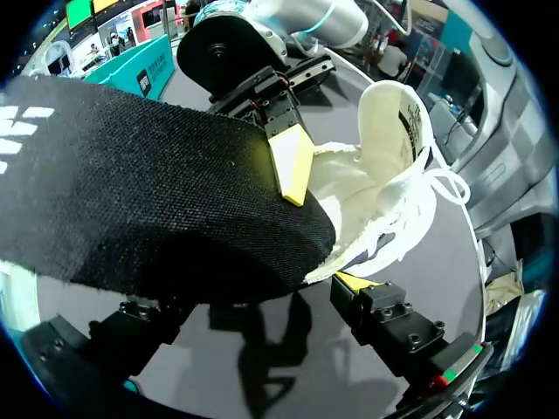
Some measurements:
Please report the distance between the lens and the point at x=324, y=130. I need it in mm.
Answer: ~279 millimeters
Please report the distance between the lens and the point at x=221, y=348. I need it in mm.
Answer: ~141 millimeters
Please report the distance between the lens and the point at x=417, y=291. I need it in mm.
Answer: ~171 millimeters
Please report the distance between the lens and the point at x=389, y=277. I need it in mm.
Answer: ~181 millimeters
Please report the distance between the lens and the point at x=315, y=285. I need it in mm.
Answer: ~177 millimeters
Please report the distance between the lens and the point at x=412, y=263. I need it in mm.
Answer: ~188 millimeters
